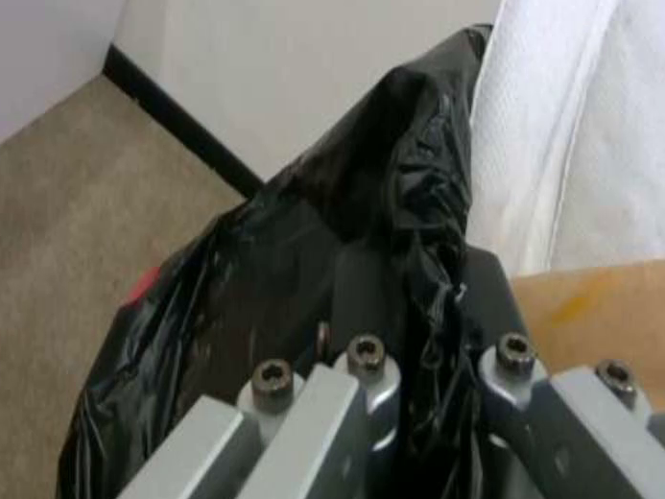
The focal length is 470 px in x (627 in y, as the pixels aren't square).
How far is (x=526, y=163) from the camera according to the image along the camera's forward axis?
0.139 metres

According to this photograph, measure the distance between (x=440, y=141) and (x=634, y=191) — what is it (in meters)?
0.100

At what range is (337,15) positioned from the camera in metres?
0.851

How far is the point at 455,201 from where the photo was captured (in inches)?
4.35

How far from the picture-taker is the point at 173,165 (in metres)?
0.907

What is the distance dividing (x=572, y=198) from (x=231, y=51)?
0.819 m

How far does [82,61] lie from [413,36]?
57.8 centimetres

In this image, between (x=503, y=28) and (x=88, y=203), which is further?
(x=88, y=203)

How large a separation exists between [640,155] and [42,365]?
62.2 centimetres

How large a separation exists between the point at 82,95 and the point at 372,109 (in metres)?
0.875

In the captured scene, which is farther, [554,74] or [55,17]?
[55,17]

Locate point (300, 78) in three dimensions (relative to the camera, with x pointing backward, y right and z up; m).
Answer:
(-0.901, -0.058, 0.247)

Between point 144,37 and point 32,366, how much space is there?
1.701ft

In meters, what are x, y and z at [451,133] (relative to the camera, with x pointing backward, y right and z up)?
(-0.114, 0.030, 0.022)

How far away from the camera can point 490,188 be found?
0.131 m

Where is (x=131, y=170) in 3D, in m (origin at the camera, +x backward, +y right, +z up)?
(-0.833, -0.345, 0.103)

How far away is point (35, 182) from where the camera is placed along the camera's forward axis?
2.275ft

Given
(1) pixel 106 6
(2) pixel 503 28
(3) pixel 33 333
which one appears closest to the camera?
(2) pixel 503 28

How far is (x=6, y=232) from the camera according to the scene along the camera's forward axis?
2.054ft

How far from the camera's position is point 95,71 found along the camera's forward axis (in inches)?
34.96

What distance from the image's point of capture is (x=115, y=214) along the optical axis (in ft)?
2.491

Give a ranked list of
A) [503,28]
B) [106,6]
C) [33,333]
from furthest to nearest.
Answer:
[106,6], [33,333], [503,28]
